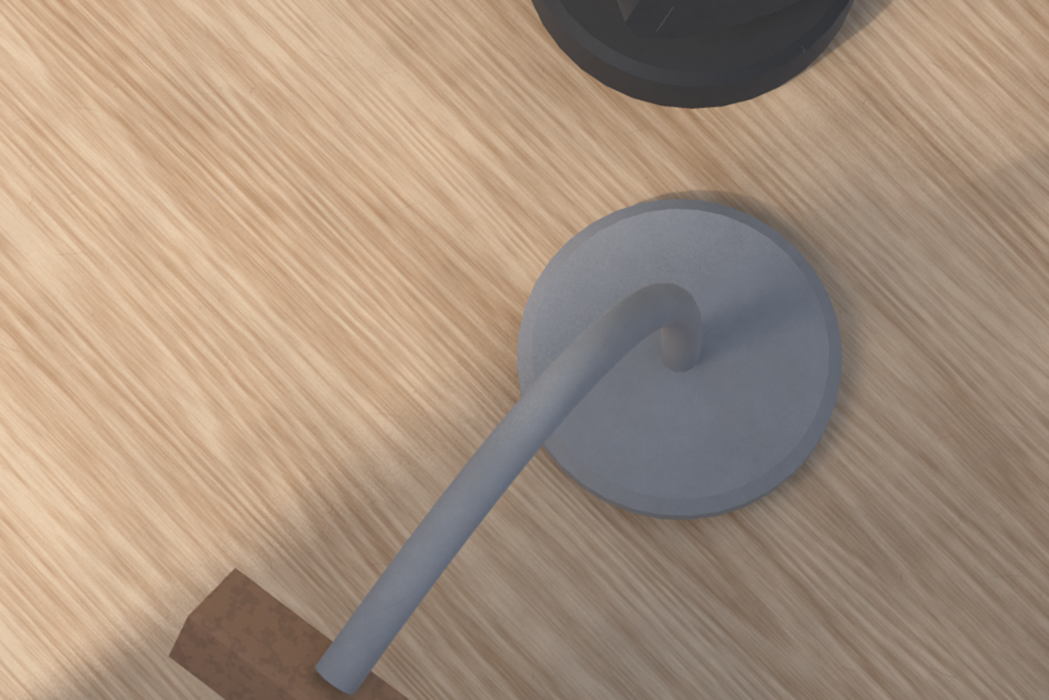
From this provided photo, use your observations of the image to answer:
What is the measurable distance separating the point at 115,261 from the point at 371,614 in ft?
1.000

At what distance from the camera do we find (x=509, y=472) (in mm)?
1189

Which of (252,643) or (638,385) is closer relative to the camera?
(252,643)

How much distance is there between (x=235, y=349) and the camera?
144.2 centimetres

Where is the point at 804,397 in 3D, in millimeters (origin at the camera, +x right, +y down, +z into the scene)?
(97, 16, 1421)

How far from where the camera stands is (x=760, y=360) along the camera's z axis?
4.671 ft

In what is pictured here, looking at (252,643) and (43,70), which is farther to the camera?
(43,70)

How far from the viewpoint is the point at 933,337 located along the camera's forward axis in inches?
56.87

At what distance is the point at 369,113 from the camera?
146.2cm

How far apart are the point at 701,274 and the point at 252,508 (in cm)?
17.7

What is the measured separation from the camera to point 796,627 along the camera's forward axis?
142.0 cm

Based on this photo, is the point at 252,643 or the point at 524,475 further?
the point at 524,475

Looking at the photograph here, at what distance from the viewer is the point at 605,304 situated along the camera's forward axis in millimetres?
1428

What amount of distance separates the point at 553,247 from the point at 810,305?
95 millimetres

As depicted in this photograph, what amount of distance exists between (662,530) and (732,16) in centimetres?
18.2

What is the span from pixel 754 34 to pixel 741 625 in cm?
20.7

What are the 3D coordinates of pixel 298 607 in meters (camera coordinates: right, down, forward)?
(-0.079, 0.090, 1.421)

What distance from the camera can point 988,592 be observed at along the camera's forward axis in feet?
4.671

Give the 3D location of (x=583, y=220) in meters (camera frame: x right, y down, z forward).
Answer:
(0.021, -0.046, 1.453)

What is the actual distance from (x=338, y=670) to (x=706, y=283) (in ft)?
0.972

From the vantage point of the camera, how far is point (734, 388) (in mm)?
1421
